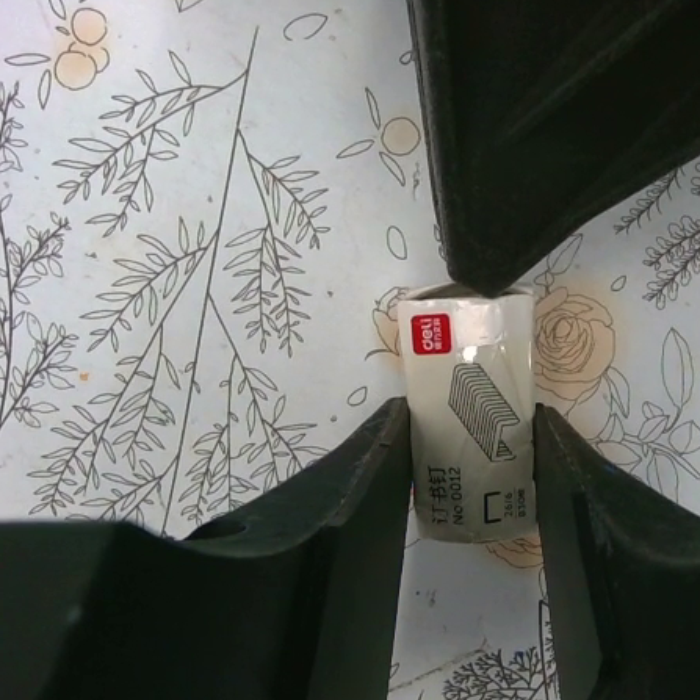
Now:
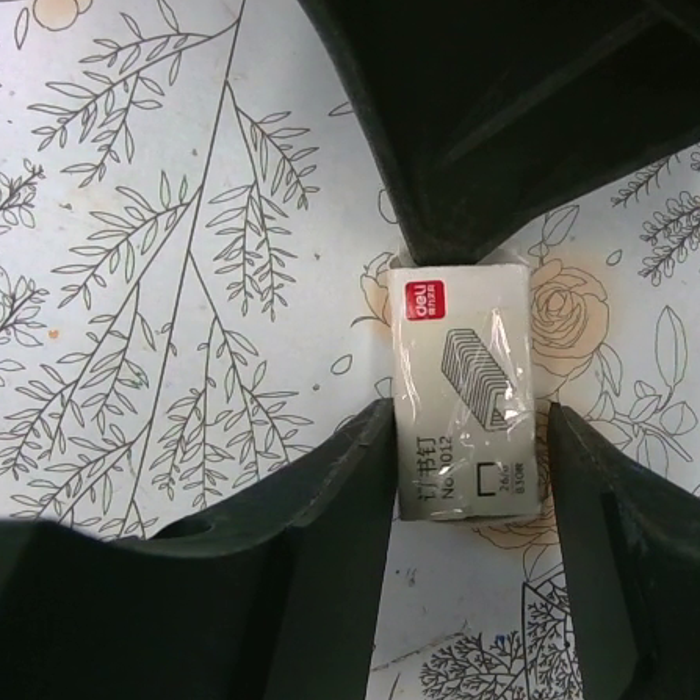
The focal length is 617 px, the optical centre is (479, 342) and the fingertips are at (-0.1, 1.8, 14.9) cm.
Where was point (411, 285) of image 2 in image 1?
[417, 319]
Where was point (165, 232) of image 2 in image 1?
[185, 276]
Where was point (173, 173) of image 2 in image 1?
[190, 219]
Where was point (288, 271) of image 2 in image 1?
[303, 309]
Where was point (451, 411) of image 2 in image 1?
[459, 443]
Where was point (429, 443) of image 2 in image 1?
[440, 473]
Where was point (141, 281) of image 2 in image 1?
[164, 323]
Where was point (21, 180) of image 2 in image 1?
[48, 233]
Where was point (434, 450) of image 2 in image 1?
[444, 479]
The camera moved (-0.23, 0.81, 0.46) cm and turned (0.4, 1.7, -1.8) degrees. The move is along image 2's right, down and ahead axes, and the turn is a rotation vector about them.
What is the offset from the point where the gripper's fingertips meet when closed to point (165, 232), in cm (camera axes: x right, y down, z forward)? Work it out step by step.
In image 1: (185, 276)
Lens distortion: small
Corrected for the turn = (185, 276) rotated by (-0.4, -1.7, 1.8) degrees = (165, 270)
Disparity in y = 270 - 232 = 38 px
Pixels from centre = 270 - 342 = -72 px
Depth = (focal length * move down - pixels from centre * move ahead) / disparity = (617 * 0.81 - (-72) * 0.46) / 38 = (499.77 - (-33.12)) / 38 = 532.89 / 38 = 14.0 cm
Right of the camera = (x - centre x) * depth / focal length = (165 - 479) * 14.0 / 617 = -7.1 cm
Down from the camera = (y - centre y) * depth / focal length = (232 - 342) * 14.0 / 617 = -2.5 cm
Offset = (right, down, depth) - fingertips = (-7.1, -2.5, 14.0) - (-0.1, 1.8, 14.9) = (-7.0, -4.3, -0.9) cm
Between the fingers? no
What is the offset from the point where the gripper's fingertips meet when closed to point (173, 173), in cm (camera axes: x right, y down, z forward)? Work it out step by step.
In image 1: (190, 219)
Lens distortion: small
Corrected for the turn = (190, 219) rotated by (-0.4, -1.7, 1.8) degrees = (172, 212)
Disparity in y = 212 - 173 = 39 px
Pixels from centre = 212 - 342 = -130 px
Depth = (focal length * move down - pixels from centre * move ahead) / disparity = (617 * 0.81 - (-130) * 0.46) / 39 = (499.77 - (-59.8)) / 39 = 559.57 / 39 = 14.3 cm
Right of the camera = (x - centre x) * depth / focal length = (173 - 479) * 14.3 / 617 = -7.1 cm
Down from the camera = (y - centre y) * depth / focal length = (173 - 342) * 14.3 / 617 = -3.9 cm
Offset = (right, down, depth) - fingertips = (-7.1, -3.9, 14.3) - (-0.1, 1.8, 14.9) = (-7.0, -5.7, -0.6) cm
Between the fingers? no
